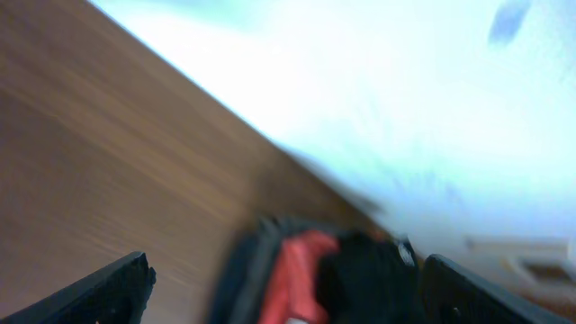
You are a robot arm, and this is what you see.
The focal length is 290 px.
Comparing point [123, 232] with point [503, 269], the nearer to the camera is point [123, 232].
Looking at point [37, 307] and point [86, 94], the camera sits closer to point [37, 307].
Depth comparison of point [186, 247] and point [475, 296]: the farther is point [186, 247].
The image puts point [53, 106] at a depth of 336 millimeters.
